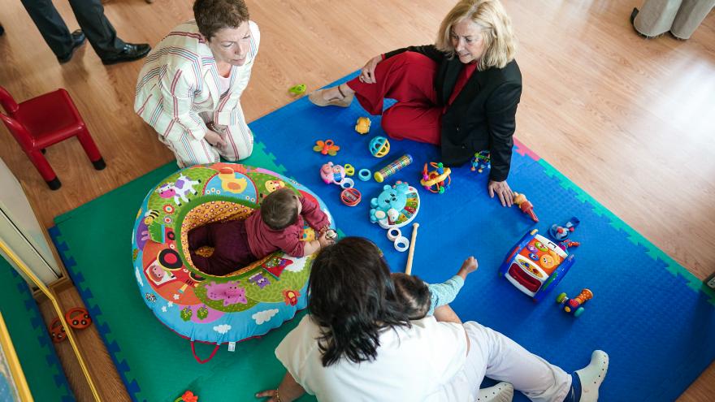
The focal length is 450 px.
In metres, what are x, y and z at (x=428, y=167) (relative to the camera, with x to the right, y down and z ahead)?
(0.38, -0.18, 2.44)

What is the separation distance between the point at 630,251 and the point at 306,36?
2392 mm

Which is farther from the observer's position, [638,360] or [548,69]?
[548,69]

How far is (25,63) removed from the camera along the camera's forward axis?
293 cm

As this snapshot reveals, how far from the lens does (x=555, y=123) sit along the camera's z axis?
2.74 m

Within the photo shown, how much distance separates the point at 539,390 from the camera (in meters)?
1.72

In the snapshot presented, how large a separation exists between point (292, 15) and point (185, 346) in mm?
2429

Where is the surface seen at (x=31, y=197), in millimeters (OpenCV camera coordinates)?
(-1665, -17, 2305)

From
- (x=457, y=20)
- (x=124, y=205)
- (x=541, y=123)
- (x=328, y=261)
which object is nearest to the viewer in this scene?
(x=328, y=261)

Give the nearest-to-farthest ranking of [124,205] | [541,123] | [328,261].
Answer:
1. [328,261]
2. [124,205]
3. [541,123]

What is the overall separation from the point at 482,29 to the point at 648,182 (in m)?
1.40

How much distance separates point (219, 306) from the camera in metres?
1.79

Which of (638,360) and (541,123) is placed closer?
(638,360)

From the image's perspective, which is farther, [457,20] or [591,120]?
[591,120]

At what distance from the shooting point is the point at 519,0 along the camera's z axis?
352 centimetres

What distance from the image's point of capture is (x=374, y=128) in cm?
263

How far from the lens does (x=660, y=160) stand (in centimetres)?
259

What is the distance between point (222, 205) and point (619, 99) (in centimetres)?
253

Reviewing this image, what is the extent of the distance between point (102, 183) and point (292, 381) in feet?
5.08

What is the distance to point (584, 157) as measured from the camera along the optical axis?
8.51 ft

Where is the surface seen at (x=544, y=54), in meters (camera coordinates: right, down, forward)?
(1.30, -1.01, 3.13)

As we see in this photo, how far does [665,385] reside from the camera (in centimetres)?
188

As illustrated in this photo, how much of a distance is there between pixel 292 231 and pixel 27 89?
215 cm
